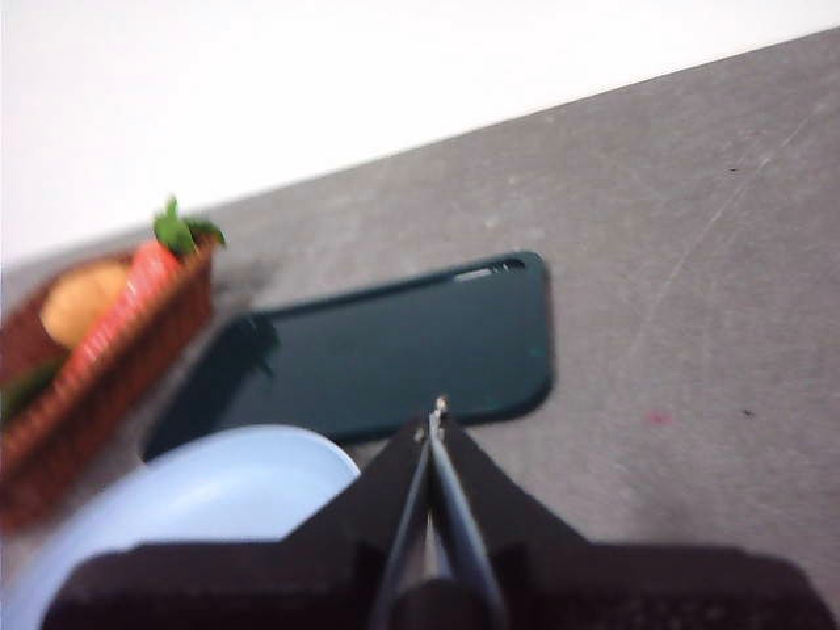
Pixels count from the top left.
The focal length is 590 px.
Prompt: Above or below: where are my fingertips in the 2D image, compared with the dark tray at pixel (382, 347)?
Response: below

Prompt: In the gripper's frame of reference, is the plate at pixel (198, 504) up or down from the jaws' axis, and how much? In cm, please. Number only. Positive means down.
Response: 14.7

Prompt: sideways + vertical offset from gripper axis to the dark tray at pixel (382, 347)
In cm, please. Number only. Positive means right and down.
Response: -3.3, 9.3

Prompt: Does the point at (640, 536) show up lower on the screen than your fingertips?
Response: yes

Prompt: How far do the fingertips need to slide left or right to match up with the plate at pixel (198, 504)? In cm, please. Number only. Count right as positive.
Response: -13.0

